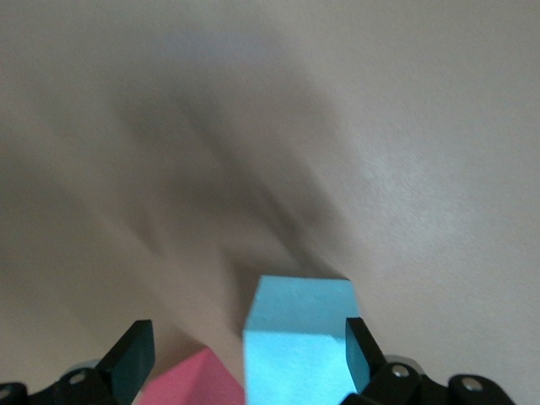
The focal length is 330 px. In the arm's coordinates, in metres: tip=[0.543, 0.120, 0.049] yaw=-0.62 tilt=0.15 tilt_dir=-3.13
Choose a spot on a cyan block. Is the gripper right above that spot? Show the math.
Cyan block: pixel (295, 360)
Spot straight below the gripper: (250, 322)
Gap right in the image ≈ 0.023 m
Gap up in the image ≈ -0.013 m
Image right, in the arm's axes = (cos(yaw), sin(yaw)) = (cos(-0.62), sin(-0.62)) = (0.814, -0.581)
Image up, in the arm's axes = (-sin(yaw), cos(yaw)) = (0.581, 0.814)
Move = gap right · image right + gap up · image up = 0.023 · (0.814, -0.581) + (-0.013) · (0.581, 0.814) = (0.011, -0.024) m
Goal = tip + move = (0.543, 0.120) + (0.011, -0.024) = (0.554, 0.096) m
Length of the move = √(0.011² + (-0.024)²) = 0.026 m
Lined up (within 0.02 m)? 0.026 ≥ 0.02, so no
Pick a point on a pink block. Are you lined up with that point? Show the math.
Pink block: pixel (199, 381)
Spot straight below the gripper: (250, 322)
Gap right in the image ≈ -0.039 m
Gap up in the image ≈ -0.061 m
Image right, in the arm's axes = (cos(yaw), sin(yaw)) = (cos(-0.62), sin(-0.62)) = (0.814, -0.581)
Image up, in the arm's axes = (-sin(yaw), cos(yaw)) = (0.581, 0.814)
Move = gap right · image right + gap up · image up = -0.039 · (0.814, -0.581) + (-0.061) · (0.581, 0.814) = (-0.067, -0.027) m
Goal = tip + move = (0.543, 0.120) + (-0.067, -0.027) = (0.476, 0.093) m
Length of the move = √((-0.067)² + (-0.027)²) = 0.072 m
Lined up (within 0.02 m)? 0.072 ≥ 0.02, so no
